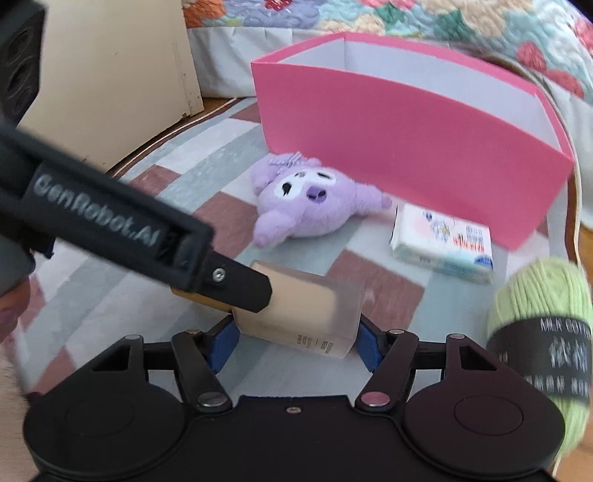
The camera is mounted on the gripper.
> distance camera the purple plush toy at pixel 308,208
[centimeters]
18.6
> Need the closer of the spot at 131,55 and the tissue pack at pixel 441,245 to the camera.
tissue pack at pixel 441,245
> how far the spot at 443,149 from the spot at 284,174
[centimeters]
11.7
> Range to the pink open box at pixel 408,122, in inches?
6.1
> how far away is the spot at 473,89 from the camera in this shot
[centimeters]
22.3
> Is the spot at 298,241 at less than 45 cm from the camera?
Yes.
